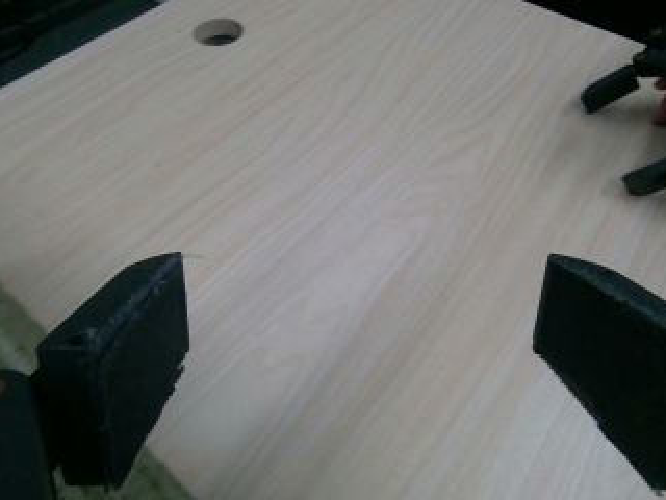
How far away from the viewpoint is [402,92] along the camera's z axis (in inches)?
15.69

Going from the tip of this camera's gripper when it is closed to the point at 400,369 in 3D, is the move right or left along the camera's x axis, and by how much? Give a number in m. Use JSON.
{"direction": "right", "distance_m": 0.032}

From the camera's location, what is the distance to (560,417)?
24.8cm

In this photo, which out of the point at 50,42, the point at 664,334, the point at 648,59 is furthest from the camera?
the point at 50,42

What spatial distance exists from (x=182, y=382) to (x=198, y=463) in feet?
0.147

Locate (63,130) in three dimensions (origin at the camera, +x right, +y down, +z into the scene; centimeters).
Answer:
(-22.0, -9.8, 36.1)

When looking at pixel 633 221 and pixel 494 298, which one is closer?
pixel 494 298

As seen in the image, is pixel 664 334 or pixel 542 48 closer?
pixel 664 334

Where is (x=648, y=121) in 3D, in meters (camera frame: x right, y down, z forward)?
(0.267, -0.109, 0.386)

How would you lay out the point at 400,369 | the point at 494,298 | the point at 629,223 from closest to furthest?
the point at 400,369 < the point at 494,298 < the point at 629,223

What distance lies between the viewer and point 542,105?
0.396 metres

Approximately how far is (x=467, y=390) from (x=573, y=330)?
182 millimetres

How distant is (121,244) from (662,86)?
17.14 inches

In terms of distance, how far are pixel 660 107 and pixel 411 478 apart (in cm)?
36.3

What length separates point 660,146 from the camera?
369 mm

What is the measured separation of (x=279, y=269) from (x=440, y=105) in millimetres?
210

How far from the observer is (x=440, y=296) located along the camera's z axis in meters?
0.287

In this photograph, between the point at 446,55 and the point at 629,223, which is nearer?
the point at 629,223

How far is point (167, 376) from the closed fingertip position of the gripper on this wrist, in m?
0.051

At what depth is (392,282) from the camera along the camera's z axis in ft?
0.956

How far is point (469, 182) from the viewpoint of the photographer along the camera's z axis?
34.2 cm

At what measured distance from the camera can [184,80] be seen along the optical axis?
40.1cm

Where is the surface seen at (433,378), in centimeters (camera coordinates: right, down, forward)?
(5.7, 7.3, 25.8)

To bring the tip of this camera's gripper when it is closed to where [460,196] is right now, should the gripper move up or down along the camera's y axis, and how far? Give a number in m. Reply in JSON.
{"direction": "up", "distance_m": 0.046}

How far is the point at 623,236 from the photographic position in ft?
1.042

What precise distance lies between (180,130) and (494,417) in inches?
12.13

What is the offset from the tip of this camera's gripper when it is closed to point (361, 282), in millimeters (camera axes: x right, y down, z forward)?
(11, 13, 177)
